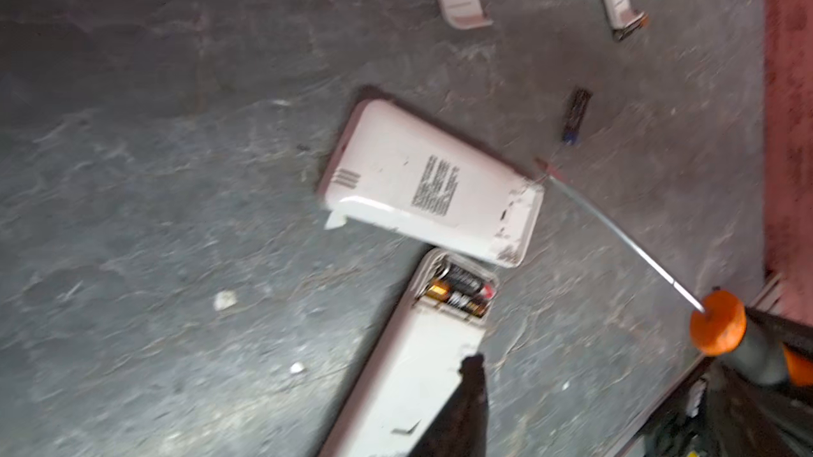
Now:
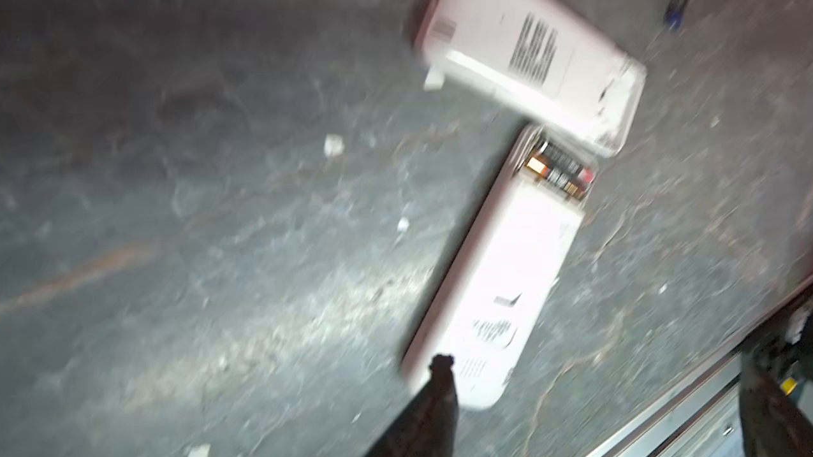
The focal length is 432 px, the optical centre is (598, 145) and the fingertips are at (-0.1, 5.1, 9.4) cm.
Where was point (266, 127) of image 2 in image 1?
[151, 292]
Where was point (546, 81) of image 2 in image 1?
[448, 213]
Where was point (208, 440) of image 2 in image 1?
out of view
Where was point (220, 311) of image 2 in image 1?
out of view
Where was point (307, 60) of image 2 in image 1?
[202, 221]
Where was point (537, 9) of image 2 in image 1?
[439, 151]
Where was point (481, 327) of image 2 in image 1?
out of view
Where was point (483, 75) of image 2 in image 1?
[386, 214]
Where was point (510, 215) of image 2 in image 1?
[409, 344]
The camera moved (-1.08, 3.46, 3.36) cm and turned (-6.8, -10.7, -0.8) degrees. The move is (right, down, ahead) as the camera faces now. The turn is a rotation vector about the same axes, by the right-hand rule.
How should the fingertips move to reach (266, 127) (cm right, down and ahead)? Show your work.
Match in image 1: (151, 292)
Lens distortion: small, but non-square pixels can throw off triangulation
Estimated depth ~ 16.0 cm
Right of the camera = (x - centre x) * depth / focal length = (266 - 598) * 16.0 / 432 = -12.3 cm
Down from the camera = (y - centre y) * depth / focal length = (127 - 145) * 16.0 / 432 = -0.7 cm
Offset = (right, down, depth) - fingertips = (-12.3, -0.7, 16.0) - (-0.1, 5.1, 9.4) = (-12.2, -5.8, 6.6) cm
Would the fingertips close on that exact spot? no
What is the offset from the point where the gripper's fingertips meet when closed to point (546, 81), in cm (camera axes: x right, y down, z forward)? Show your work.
Match in image 1: (448, 213)
Lens distortion: small, but non-square pixels can throw off triangulation
Estimated depth ~ 21.6 cm
Right of the camera ~ -2.6 cm
Down from the camera ~ -3.0 cm
Offset = (right, down, depth) - fingertips = (-2.6, -3.0, 21.6) - (-0.1, 5.1, 9.4) = (-2.5, -8.1, 12.2) cm
Would the fingertips close on that exact spot? no
